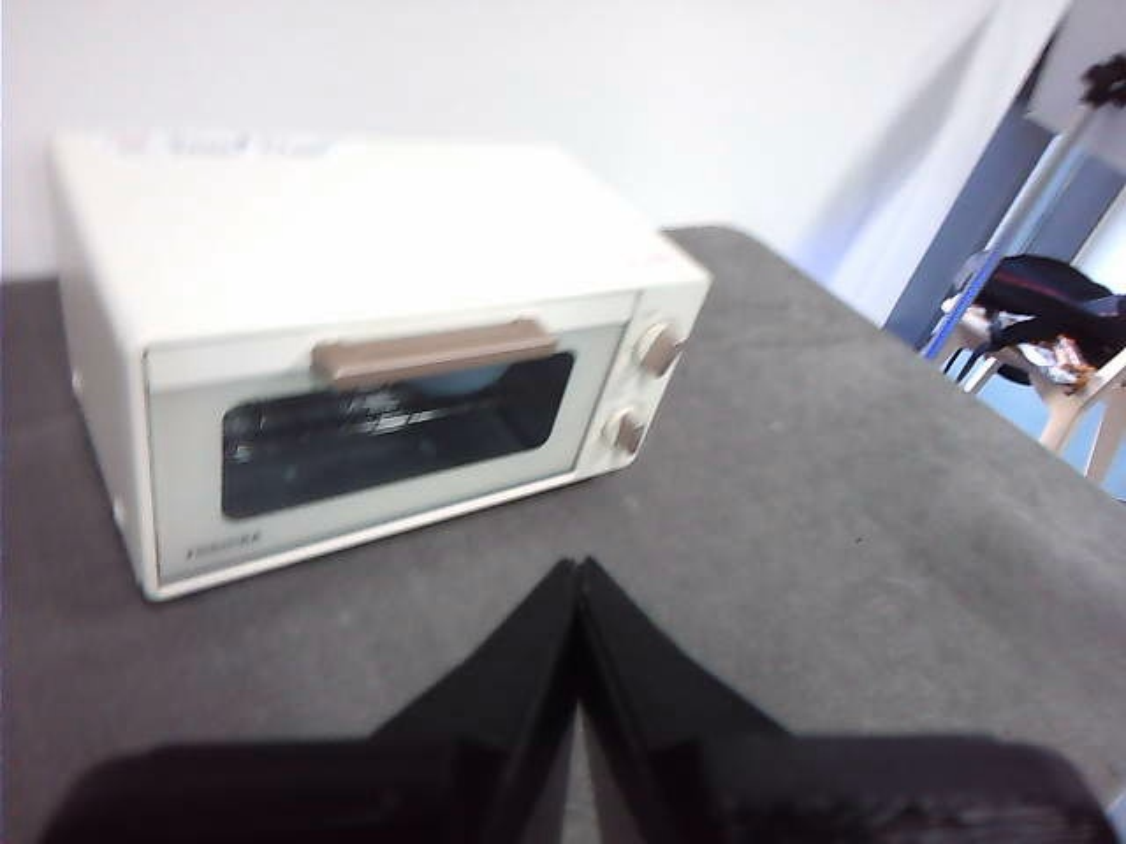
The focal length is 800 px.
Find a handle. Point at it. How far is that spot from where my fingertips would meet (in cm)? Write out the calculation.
Where the fingertips would meet: at (582, 615), depth ≈ 12.3 cm
Handle: at (377, 361), depth ≈ 39.5 cm
Ahead = object depth - fingertip depth = 39.5 - 12.3 = 27.2 cm
Right of the fingertips ≈ -9.9 cm
Down from the fingertips ≈ -6.0 cm
Total distance = sqrt(ahead^2 + right^2 + down^2) = sqrt(27.2^2 + (-9.9)^2 + (-6.0)^2) = 29.6 cm
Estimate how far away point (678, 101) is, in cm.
92.6
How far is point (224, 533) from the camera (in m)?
0.45
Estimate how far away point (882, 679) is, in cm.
58.1
